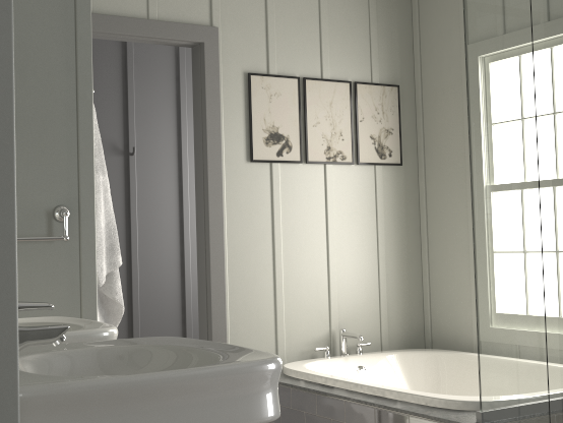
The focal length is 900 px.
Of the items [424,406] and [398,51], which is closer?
[424,406]

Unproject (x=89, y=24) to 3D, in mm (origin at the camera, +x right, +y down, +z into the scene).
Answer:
(-665, -648, 3108)

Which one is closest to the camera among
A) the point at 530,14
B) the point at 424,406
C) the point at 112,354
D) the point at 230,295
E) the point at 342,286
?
the point at 112,354

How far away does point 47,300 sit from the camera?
9.83ft

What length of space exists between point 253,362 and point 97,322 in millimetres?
1009

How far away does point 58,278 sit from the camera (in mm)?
3017

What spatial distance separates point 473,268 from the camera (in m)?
4.82

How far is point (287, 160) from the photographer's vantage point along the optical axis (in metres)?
4.71

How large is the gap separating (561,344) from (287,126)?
226 cm

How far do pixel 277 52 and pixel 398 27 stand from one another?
85 centimetres

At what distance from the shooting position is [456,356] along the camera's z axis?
4.68m

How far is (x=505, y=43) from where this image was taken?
299 cm

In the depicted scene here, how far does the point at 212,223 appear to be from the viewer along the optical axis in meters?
4.45

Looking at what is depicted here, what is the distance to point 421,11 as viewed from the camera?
17.0ft

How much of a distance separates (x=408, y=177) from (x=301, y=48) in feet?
3.22

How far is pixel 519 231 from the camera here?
2.94 m

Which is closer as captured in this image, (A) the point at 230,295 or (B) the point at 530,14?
(B) the point at 530,14

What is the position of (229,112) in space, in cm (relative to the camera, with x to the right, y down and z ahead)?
(-27, -50, 455)

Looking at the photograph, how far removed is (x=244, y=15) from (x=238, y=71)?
0.30 metres

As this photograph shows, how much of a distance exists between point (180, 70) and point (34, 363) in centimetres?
423

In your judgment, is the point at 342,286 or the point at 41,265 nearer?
the point at 41,265

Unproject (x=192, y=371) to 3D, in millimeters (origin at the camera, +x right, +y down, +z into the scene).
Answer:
(-147, 264, 1490)

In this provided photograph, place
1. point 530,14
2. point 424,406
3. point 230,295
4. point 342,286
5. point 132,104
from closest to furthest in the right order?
point 530,14, point 424,406, point 230,295, point 342,286, point 132,104
